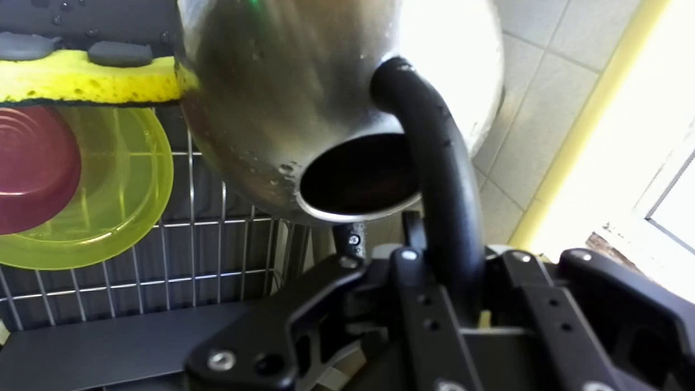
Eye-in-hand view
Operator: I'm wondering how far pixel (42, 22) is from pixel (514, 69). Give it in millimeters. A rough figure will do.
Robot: 385
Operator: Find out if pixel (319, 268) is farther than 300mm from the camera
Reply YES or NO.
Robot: NO.
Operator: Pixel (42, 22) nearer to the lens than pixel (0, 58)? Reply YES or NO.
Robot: NO.
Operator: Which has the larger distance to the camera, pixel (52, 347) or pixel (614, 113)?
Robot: pixel (52, 347)
